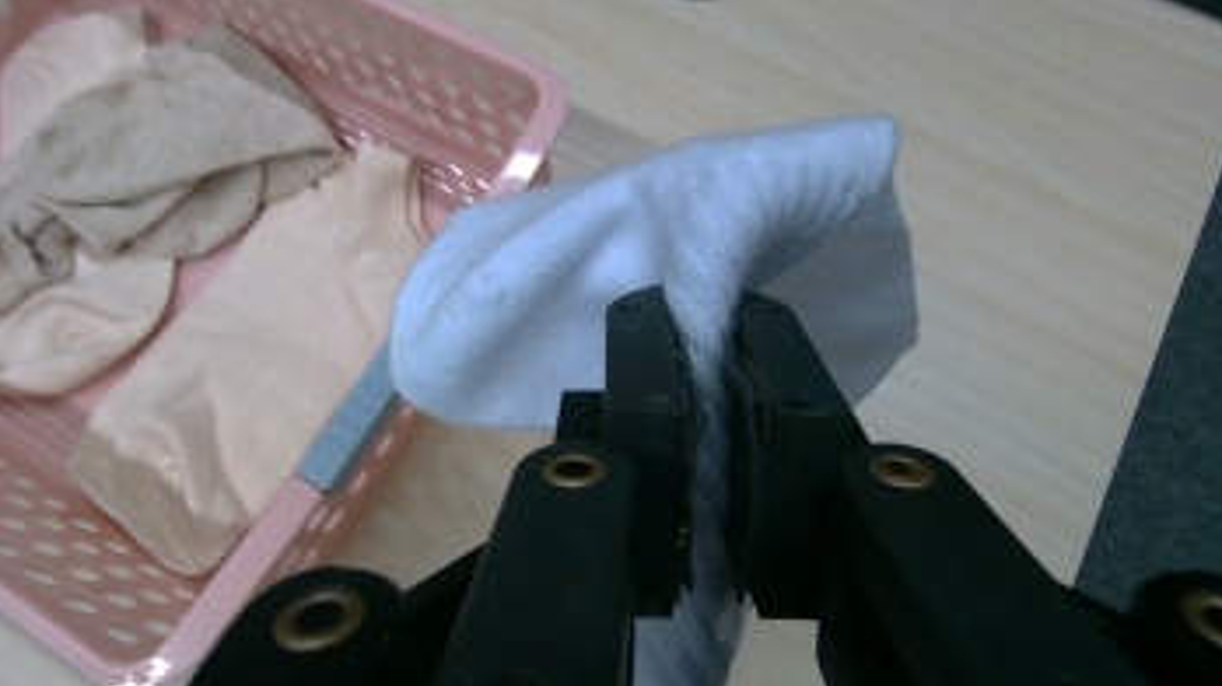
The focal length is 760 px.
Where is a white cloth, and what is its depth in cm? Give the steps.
Pixel: (208, 421)
Opposite edges: (124, 525), (413, 178)
Size in pixels = sqrt((413 - 124)**2 + (525 - 178)**2) = 452 px
Actual size ~ 16.6 cm
Depth = focal length * actual size / size in pixels = 760 * 16.6 / 452 = 27.9 cm
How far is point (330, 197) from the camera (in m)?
0.32
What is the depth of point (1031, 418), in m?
0.29
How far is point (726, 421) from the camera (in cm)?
9.1
